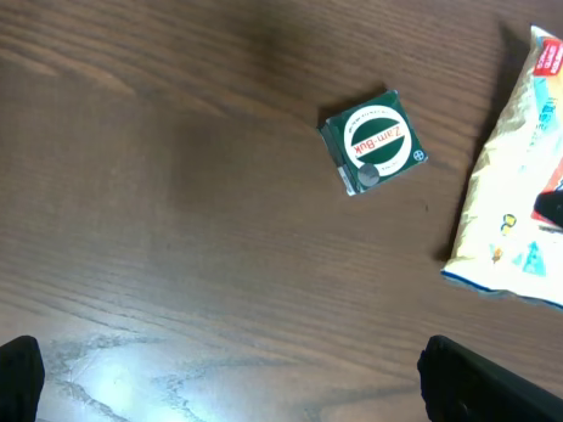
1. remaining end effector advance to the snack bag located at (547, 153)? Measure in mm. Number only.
214
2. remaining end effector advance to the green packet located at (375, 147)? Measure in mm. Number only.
229
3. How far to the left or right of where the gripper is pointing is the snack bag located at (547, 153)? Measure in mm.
239 right
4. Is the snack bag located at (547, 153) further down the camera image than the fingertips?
no
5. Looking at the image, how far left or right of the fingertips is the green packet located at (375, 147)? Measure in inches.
4.5 right
